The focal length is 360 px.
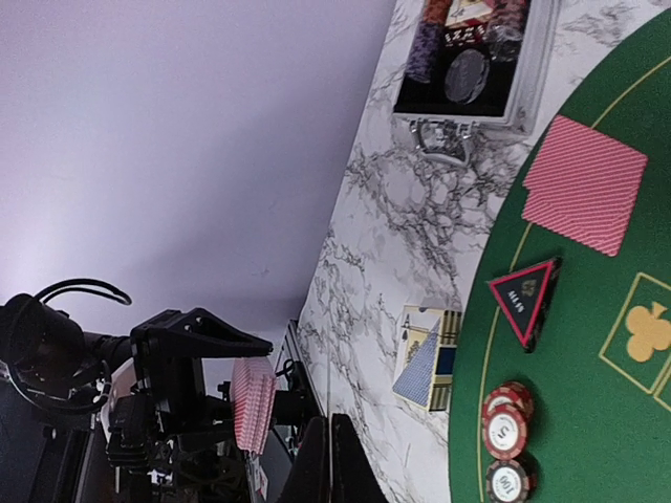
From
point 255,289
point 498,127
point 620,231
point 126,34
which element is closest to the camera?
point 620,231

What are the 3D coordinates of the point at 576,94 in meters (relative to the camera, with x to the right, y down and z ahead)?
(0.184, -0.114, 0.207)

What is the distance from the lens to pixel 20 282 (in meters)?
0.563

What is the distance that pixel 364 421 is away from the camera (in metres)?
0.409

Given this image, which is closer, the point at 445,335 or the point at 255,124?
the point at 445,335

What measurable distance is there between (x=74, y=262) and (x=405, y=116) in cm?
63.9

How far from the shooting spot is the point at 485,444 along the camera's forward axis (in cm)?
21.4

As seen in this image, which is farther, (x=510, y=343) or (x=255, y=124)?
(x=255, y=124)

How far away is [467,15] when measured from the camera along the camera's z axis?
1.000 feet

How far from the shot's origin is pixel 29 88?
1.447 feet

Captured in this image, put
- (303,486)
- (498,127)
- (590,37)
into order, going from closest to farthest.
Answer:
(303,486) → (590,37) → (498,127)

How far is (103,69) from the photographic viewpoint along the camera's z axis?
1.563 feet

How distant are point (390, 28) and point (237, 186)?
39.4 centimetres

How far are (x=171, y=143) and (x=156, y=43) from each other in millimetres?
177

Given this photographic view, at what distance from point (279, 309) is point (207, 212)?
0.850 ft

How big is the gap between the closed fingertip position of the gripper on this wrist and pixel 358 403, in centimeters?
37.2

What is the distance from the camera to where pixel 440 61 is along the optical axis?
36.1 cm

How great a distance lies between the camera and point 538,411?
0.198m

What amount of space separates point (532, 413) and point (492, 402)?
31mm

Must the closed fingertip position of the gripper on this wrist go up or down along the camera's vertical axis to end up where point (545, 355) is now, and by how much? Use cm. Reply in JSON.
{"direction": "down", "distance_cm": 2.0}

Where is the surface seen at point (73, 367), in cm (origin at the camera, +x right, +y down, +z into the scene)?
(-19.9, 9.3, 22.6)

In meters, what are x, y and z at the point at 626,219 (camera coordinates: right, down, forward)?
(0.180, -0.018, 0.165)

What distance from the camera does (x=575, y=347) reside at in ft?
0.610

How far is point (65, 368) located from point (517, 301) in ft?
1.119

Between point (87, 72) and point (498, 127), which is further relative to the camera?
point (87, 72)

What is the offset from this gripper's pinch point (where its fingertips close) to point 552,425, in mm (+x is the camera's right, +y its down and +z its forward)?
(146, 64, 91)

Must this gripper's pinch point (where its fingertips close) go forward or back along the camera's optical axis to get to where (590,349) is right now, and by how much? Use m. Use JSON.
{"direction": "forward", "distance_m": 0.081}
